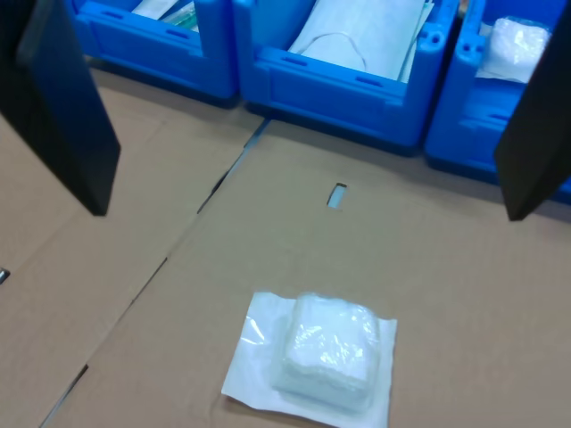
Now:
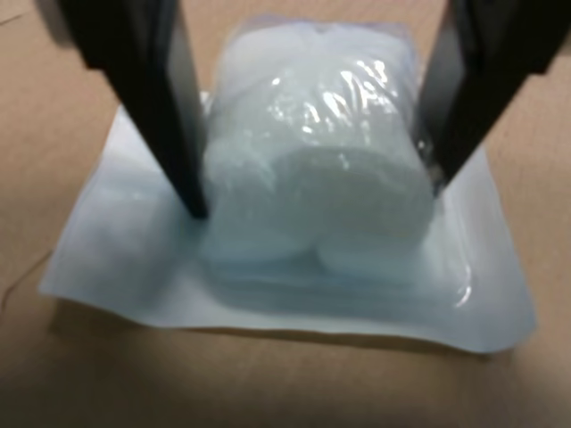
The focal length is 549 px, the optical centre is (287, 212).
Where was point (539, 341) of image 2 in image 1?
[391, 411]
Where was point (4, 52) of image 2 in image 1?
[170, 286]
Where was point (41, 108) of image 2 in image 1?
[196, 319]
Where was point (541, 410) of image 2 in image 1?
out of view
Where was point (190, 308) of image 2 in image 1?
[272, 410]
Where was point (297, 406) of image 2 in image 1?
out of view
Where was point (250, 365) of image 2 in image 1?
out of view
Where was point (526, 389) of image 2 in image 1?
out of view
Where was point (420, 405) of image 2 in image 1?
out of view
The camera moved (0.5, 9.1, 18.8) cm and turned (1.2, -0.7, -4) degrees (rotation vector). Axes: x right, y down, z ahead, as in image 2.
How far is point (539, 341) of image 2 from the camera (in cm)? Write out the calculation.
Same point in image 1: (391, 411)
Lens distortion: small
Corrected for the turn = (391, 411) rotated by (-1.2, 0.7, 4) degrees = (384, 432)
Parallax in x = 384 - 539 = -155 px
Pixels from centre = 384 - 287 = 97 px
Depth = (focal length * move right - pixels from centre * move ahead) / parallax = (549 * 0.5 - 97 * 18.8) / (-155) = (274.5 - 1823.6) / (-155) = -1549.1 / (-155) = 10.0 cm
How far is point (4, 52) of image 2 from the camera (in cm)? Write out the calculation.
Same point in image 1: (170, 286)
Lens distortion: small
Corrected for the turn = (170, 286) rotated by (-1.2, 0.7, 4) degrees = (171, 289)
Parallax in y = 289 - 52 = 237 px
Pixels from centre = 289 - 212 = 77 px
Depth = (focal length * move down - pixels from centre * move ahead) / parallax = (549 * 9.1 - 77 * 18.8) / 237 = (4995.9 - 1447.6) / 237 = 3548.3 / 237 = 15.0 cm
